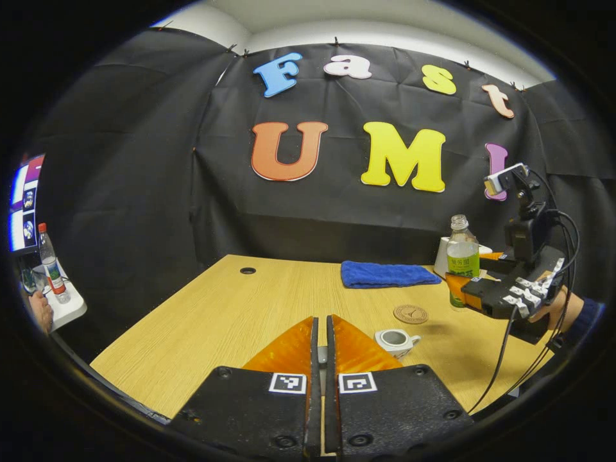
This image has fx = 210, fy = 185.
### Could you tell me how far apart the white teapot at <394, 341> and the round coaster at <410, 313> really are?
7.4 inches

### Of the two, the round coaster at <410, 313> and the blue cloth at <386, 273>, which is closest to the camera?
The round coaster

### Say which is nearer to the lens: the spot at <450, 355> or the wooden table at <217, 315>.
The spot at <450, 355>

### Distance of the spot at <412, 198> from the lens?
26.7 inches

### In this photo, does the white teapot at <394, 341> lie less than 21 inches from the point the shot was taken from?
Yes

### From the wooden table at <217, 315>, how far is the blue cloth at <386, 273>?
19.3 inches

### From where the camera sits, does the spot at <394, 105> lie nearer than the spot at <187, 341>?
No

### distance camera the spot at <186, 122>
24.9 inches

